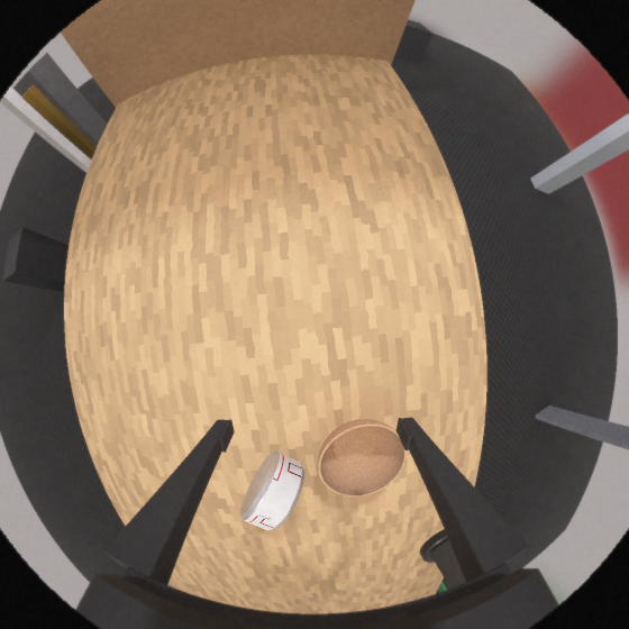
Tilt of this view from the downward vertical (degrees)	4
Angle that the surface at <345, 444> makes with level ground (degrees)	0
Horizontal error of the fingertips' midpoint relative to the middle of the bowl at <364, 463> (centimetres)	9.5
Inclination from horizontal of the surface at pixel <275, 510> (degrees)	16
